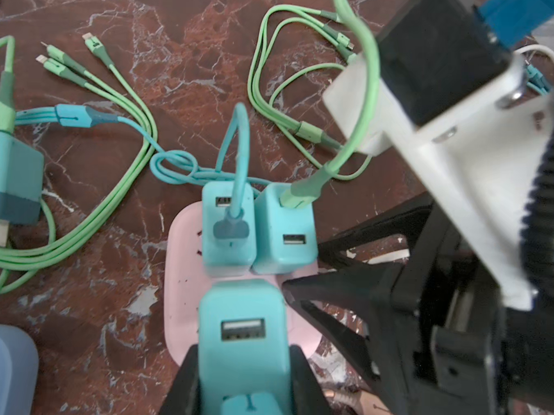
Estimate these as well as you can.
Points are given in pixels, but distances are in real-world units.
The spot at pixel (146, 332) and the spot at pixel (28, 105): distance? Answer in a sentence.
The spot at pixel (146, 332) and the spot at pixel (28, 105) are 184 mm apart.
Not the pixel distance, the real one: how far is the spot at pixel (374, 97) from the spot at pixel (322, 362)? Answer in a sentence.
distance from the spot at pixel (374, 97) to the spot at pixel (322, 362) is roughly 174 mm
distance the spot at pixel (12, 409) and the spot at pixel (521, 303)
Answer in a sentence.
The real-world distance between the spot at pixel (12, 409) and the spot at pixel (521, 303) is approximately 218 mm.
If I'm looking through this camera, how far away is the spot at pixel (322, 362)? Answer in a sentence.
Along the camera's viewing axis, the spot at pixel (322, 362) is 199 mm out.
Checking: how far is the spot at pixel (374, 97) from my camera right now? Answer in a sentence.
The estimated depth of the spot at pixel (374, 97) from the camera is 87 mm.
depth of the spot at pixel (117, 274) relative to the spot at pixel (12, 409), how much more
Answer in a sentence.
Depth-wise, the spot at pixel (117, 274) exceeds the spot at pixel (12, 409) by 53 mm.
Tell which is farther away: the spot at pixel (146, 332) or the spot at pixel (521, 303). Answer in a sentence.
Out of the spot at pixel (146, 332) and the spot at pixel (521, 303), the one further from the camera is the spot at pixel (146, 332).
